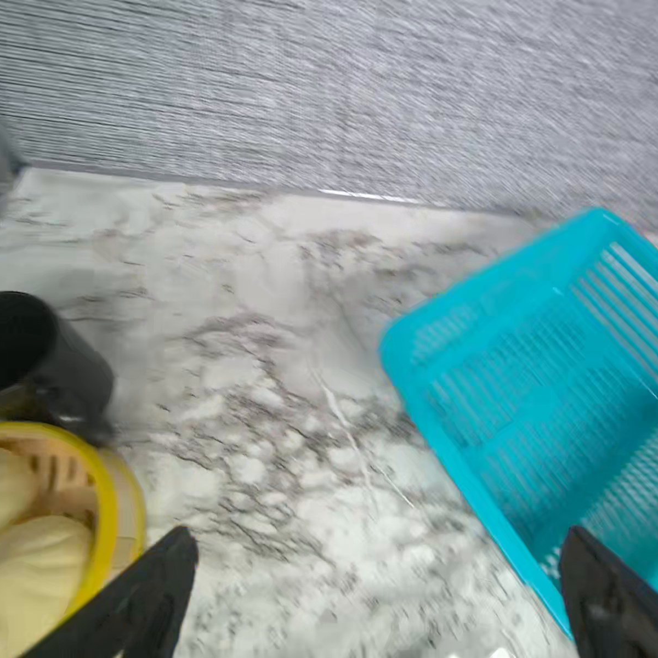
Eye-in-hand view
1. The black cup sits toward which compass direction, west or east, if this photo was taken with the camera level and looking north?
West
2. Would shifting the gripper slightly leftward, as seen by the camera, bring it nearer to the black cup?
Yes
